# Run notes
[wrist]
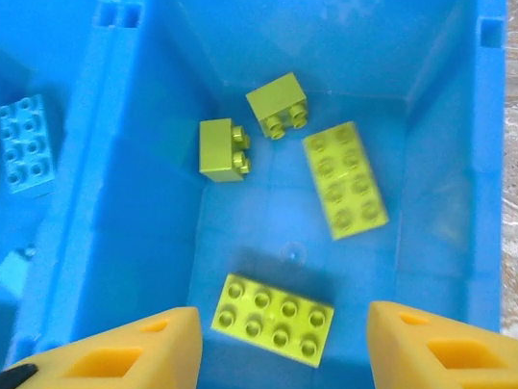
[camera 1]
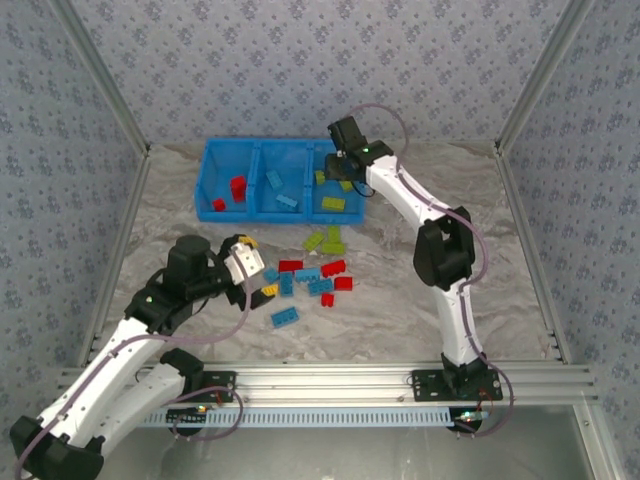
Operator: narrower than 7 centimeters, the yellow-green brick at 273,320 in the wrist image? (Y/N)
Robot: Y
